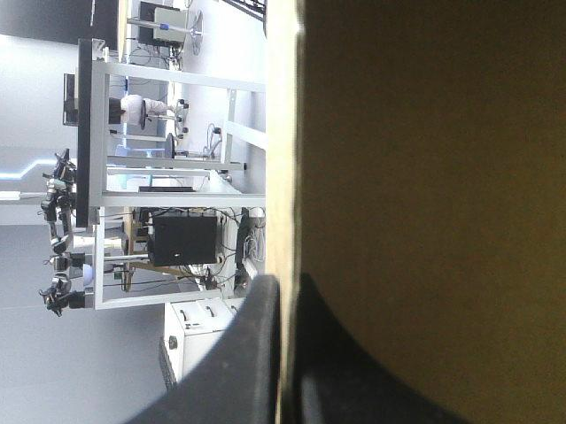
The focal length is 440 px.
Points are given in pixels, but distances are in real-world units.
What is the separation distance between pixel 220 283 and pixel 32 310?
1425mm

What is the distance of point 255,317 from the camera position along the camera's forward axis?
0.305ft

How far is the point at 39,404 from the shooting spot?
2511mm

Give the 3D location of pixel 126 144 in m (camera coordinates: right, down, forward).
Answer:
(-1.509, -0.650, 4.194)

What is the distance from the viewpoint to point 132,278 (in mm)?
3311

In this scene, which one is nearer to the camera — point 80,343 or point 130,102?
point 80,343

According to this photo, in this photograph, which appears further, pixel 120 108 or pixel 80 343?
pixel 120 108

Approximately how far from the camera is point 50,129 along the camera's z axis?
415.4cm

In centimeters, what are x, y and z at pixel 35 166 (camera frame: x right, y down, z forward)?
(-231.0, -42.5, 409.9)

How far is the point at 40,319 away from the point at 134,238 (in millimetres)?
821

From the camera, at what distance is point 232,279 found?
2784mm

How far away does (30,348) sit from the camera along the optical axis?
2.87 m

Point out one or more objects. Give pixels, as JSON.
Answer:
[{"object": "board", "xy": [425, 177]}]

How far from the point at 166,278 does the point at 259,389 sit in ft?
11.49

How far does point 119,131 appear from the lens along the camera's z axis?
4.19 meters

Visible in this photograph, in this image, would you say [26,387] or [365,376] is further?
[26,387]

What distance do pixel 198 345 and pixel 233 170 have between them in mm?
1239

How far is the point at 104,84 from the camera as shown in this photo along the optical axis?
1754 millimetres
